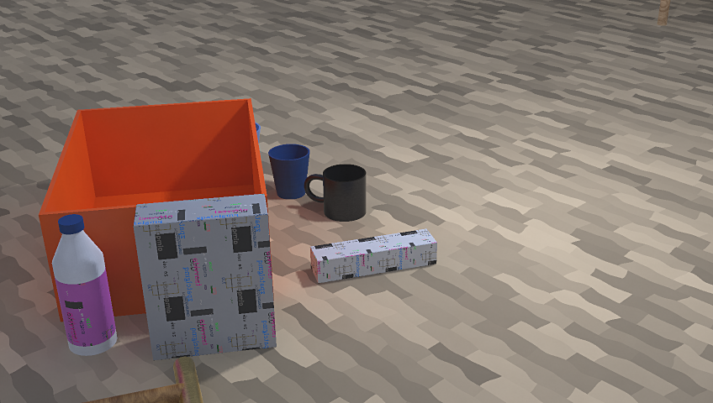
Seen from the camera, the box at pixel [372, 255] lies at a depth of 4.2 feet.
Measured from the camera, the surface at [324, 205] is 4.8 feet away.
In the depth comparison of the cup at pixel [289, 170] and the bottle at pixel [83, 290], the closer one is the bottle.
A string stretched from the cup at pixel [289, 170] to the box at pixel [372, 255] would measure 1.0 feet.
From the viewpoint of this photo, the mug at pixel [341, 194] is 4.6 feet away.
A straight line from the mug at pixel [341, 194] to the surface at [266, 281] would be 1.2 feet long.
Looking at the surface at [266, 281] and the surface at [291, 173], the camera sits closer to the surface at [266, 281].
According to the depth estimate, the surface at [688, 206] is 4.8 feet from the camera.
